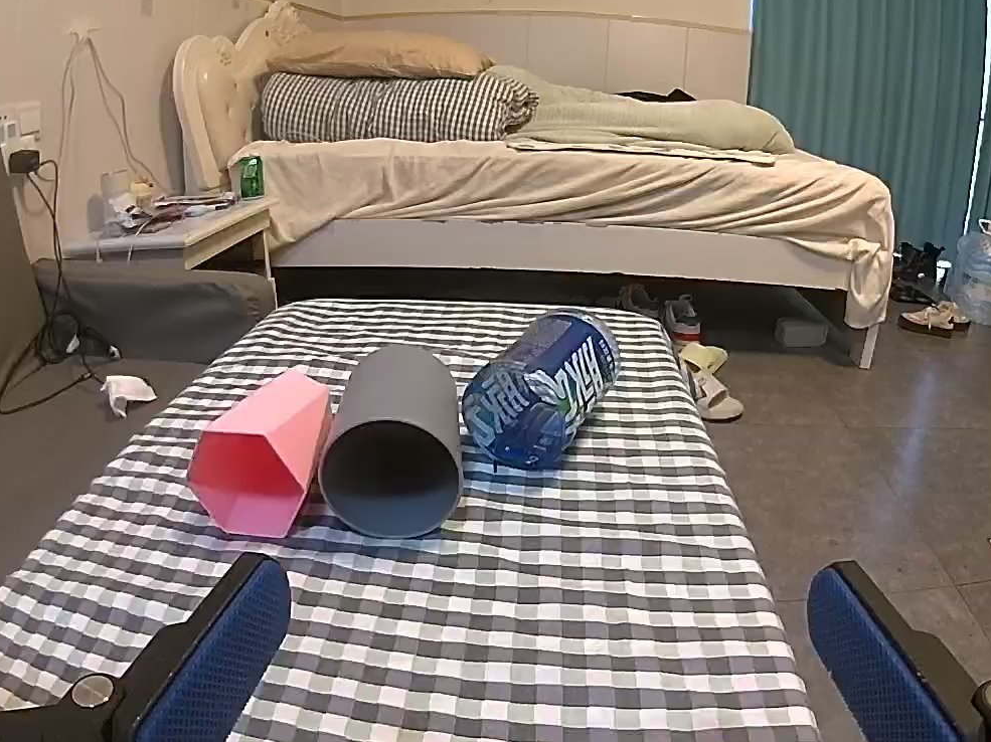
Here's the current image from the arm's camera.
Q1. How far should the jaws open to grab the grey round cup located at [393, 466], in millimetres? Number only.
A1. 65

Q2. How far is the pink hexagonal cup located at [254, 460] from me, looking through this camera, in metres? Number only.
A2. 0.276

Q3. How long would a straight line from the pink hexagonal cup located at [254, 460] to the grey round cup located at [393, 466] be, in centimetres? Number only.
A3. 8.1

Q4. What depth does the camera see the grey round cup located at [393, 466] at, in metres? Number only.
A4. 0.332

